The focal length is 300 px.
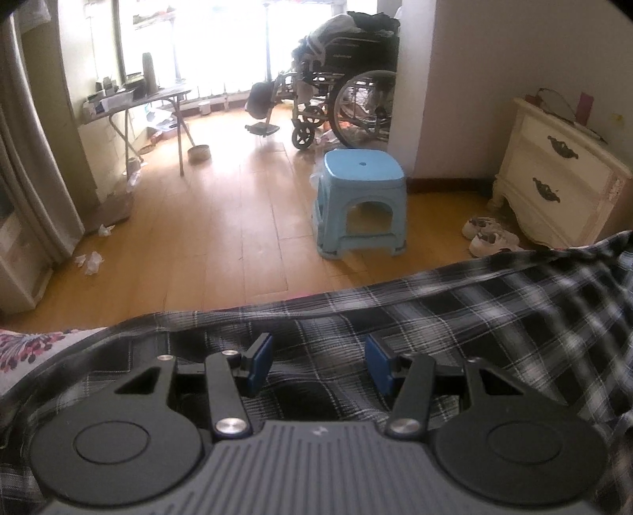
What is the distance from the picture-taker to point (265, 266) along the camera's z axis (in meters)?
1.001

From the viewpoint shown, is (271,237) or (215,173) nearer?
(271,237)

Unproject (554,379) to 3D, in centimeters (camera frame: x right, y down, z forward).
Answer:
(17.2, 8.6, 14.9)

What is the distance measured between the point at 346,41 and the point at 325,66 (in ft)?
0.591

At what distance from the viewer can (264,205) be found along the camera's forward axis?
4.165ft

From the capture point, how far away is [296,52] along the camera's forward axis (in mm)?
1281

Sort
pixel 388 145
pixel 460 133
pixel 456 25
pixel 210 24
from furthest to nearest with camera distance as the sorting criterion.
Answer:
pixel 210 24
pixel 388 145
pixel 460 133
pixel 456 25

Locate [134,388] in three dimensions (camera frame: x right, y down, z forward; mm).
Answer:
(-53, 37, 69)

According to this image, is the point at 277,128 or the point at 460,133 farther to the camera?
the point at 277,128

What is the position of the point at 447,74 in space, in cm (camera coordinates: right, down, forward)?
(52.7, -74.5, 93.5)

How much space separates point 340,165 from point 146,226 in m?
0.893

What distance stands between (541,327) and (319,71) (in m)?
1.564

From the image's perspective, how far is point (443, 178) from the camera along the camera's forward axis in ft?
4.186

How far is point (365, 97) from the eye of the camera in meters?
1.525

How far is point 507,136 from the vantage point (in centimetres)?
109.5

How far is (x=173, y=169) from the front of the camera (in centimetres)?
157.5

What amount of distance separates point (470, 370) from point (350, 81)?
1.589 metres

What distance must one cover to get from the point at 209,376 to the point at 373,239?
915 millimetres

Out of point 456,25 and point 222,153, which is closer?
point 456,25

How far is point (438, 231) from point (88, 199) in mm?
1772

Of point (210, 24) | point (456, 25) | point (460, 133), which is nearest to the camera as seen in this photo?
point (456, 25)

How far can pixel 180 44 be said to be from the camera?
203.2cm

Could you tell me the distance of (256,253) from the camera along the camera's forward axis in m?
1.050
